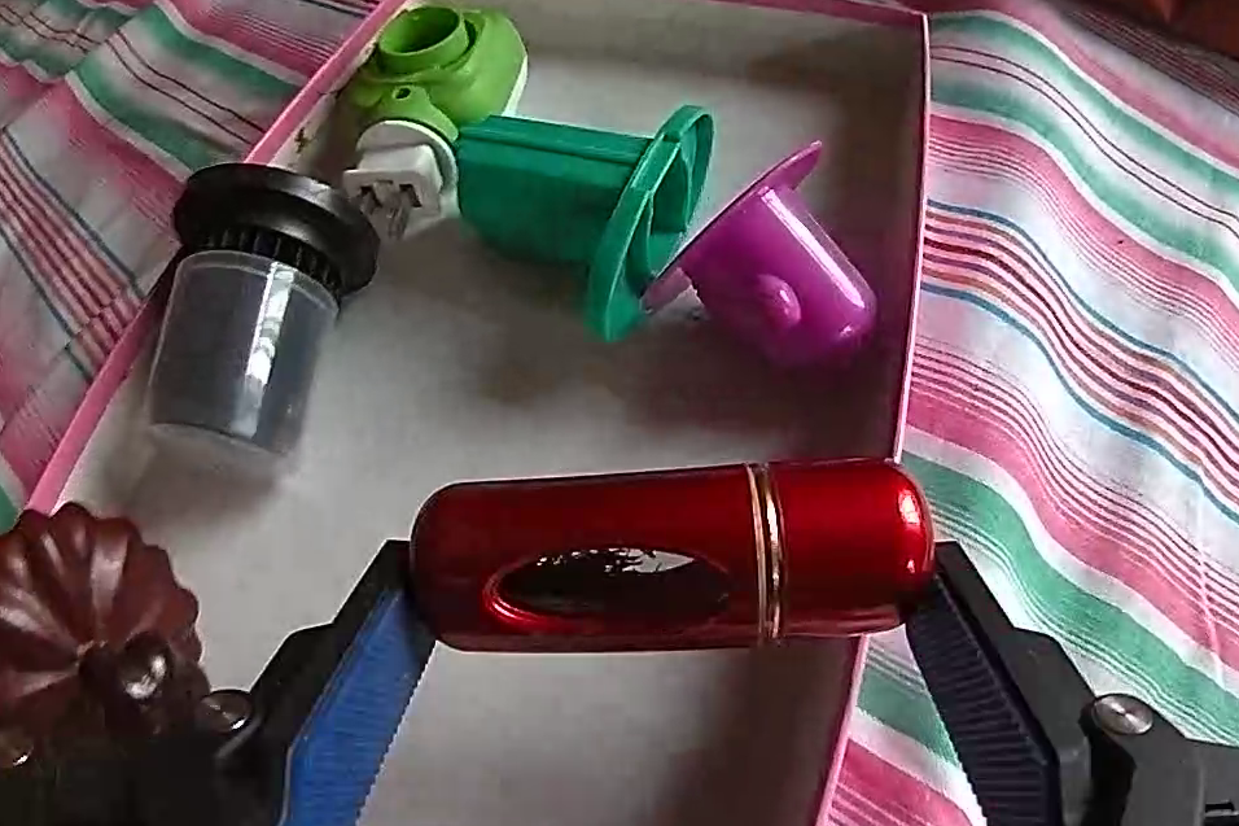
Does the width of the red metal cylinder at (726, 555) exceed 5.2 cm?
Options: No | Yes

No

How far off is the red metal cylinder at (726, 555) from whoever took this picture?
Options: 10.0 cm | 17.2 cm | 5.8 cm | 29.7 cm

10.0 cm

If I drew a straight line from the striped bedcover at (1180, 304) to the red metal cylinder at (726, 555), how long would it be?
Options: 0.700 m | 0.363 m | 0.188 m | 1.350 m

0.188 m

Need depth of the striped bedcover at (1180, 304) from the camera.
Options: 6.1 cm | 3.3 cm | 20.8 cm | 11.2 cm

20.8 cm

